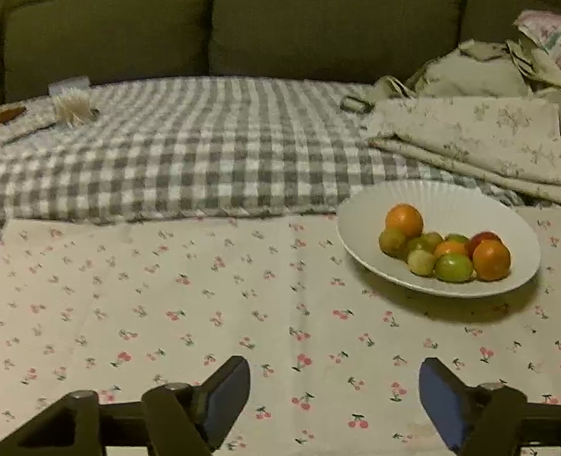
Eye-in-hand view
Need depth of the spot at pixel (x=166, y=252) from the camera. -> 463 mm
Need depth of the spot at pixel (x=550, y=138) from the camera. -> 568 mm
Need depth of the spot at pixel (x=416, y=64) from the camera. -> 885 mm
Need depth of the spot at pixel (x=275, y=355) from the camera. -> 335 mm
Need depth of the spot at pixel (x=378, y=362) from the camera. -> 326 mm
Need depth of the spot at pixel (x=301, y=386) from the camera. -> 309 mm
